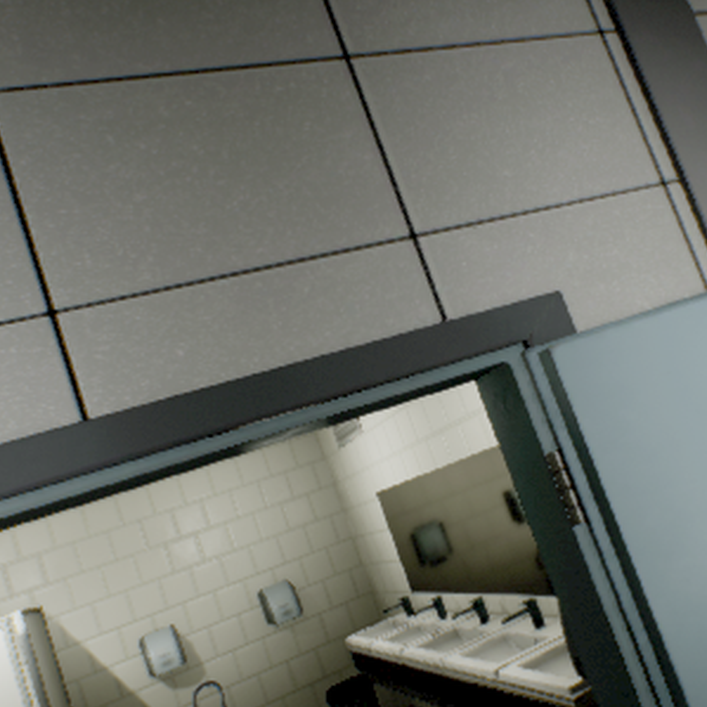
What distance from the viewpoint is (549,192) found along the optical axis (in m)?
1.99

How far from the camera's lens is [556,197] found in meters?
1.99

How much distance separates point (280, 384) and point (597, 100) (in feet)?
4.13

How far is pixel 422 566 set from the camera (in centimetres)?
526

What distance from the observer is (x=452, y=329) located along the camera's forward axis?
1.77m

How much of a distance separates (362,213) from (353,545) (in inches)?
205

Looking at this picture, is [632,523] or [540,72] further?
[540,72]

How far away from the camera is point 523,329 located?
182 cm

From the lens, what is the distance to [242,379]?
160 cm

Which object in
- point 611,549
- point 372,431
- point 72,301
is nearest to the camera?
point 72,301

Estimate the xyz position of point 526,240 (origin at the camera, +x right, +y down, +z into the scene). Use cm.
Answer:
(45, -29, 193)

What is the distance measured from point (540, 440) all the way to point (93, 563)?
5.14 meters

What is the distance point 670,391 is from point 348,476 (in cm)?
468

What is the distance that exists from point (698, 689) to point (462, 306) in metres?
1.03

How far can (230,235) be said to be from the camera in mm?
1714

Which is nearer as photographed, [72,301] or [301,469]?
[72,301]

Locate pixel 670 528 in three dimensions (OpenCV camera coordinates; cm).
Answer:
(74, 41, 168)

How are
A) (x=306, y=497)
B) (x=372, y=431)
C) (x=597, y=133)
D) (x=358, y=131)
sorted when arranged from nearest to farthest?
(x=358, y=131) → (x=597, y=133) → (x=372, y=431) → (x=306, y=497)

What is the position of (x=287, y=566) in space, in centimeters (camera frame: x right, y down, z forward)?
(-53, 182, 642)

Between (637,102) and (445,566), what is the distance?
135 inches

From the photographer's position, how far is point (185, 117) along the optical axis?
5.80 feet

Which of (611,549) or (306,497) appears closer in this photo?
(611,549)

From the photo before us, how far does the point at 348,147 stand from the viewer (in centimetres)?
186
